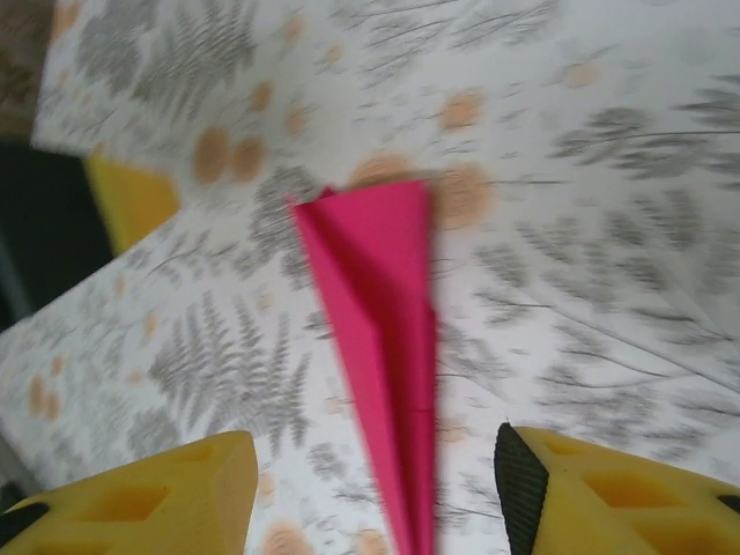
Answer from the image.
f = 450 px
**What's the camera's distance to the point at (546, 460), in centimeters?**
7.3 cm

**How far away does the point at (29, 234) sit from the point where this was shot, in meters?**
0.142 m

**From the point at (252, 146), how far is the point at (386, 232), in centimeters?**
12.7 cm

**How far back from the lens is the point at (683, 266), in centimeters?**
14.4 cm

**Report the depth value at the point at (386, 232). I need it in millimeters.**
200 mm

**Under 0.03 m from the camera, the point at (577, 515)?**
no

